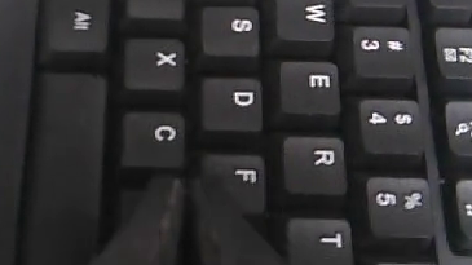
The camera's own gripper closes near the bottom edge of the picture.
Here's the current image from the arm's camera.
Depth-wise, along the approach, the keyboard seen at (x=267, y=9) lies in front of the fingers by 6.0 cm.
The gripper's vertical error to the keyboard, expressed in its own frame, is 3.3 cm up.
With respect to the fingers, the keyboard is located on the right.
